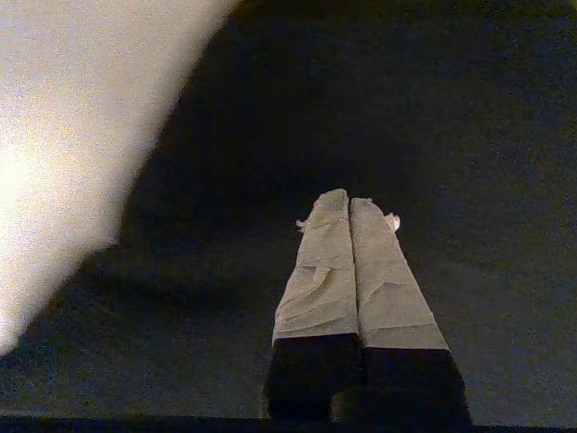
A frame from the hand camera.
camera-to-spot at x=8, y=211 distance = 26.3 centimeters.
estimated 3D distance, the spot at x=6, y=287 to the spot at x=8, y=211 = 5.0 centimeters.
the spot at x=35, y=134 depth (from camera) = 25.4 centimeters.
the spot at x=35, y=106 distance from viewpoint = 25.1 centimeters.
the spot at x=35, y=134 → the spot at x=18, y=165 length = 2.3 centimeters.
range to the spot at x=18, y=165 = 25.8 centimeters.
the spot at x=6, y=287 range from camera = 26.1 centimeters.
